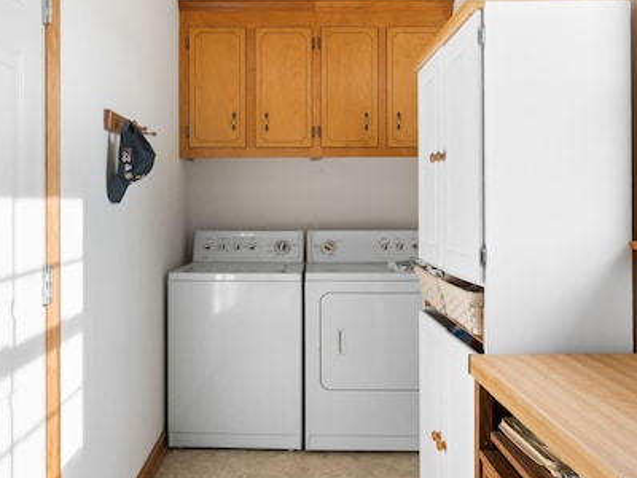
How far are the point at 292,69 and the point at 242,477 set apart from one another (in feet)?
7.59

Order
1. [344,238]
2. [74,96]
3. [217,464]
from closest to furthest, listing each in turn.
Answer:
[74,96]
[217,464]
[344,238]

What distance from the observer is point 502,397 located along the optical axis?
1.33 meters

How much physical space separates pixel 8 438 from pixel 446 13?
3124mm

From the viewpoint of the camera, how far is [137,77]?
2.40 metres

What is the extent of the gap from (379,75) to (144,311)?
1.97 m

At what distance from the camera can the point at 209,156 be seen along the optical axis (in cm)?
333

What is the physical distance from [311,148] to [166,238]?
3.39ft

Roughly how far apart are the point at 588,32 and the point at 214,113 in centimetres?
226

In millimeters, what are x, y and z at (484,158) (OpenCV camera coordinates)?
(470, -229, 1551)

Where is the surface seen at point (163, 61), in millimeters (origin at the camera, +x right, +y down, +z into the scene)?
(-847, -966, 2877)

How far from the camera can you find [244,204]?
3.61 meters

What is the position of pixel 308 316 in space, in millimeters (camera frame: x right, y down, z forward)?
(-61, 421, 2976)

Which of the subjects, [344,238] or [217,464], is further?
[344,238]

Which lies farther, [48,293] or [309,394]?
[309,394]

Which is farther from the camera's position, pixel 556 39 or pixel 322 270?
pixel 322 270

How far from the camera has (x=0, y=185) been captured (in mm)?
1258

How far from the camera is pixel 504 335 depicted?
1578mm

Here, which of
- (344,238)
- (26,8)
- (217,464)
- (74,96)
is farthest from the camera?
(344,238)

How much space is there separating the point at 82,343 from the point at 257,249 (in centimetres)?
180

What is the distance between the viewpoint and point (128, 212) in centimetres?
225

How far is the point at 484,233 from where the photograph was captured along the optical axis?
5.13 ft

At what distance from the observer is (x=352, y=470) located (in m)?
2.80
